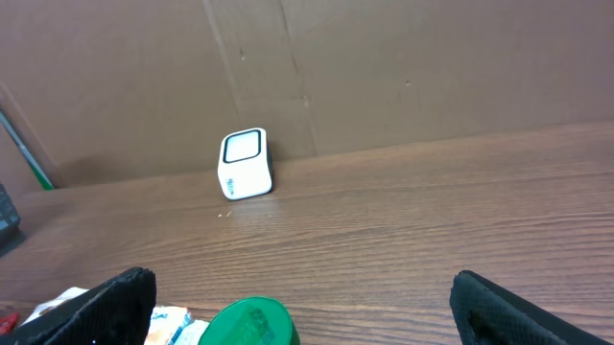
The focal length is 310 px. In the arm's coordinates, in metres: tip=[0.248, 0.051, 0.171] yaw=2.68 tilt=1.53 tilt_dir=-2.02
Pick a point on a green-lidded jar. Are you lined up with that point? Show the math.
Green-lidded jar: pixel (254, 322)
Spot straight below the gripper: below the picture
Error right in the picture ≈ -0.055 m
Error up in the picture ≈ 0.066 m
Picture right, in the arm's axes = (cos(yaw), sin(yaw)) = (cos(2.68), sin(2.68)) = (-0.895, 0.445)
Picture up, in the arm's axes = (-sin(yaw), cos(yaw)) = (-0.445, -0.895)
Move = error right · picture right + error up · picture up = -0.055 · (-0.895, 0.445) + 0.066 · (-0.445, -0.895) = (0.020, -0.084) m
New position = tip + move = (0.248, 0.051) + (0.020, -0.084) = (0.268, -0.033) m
Length of the move = √(0.020² + (-0.084)²) = 0.086 m
Lined up (within 0.02 m)? 0.086 ≥ 0.02, so no
